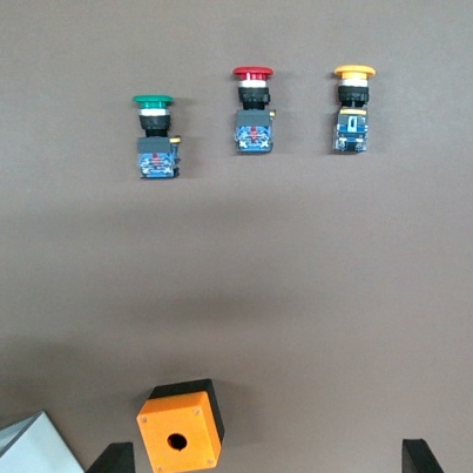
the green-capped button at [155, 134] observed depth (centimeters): 44
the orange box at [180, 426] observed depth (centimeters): 49
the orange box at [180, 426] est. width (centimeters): 9
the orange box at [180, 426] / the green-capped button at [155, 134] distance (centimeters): 30
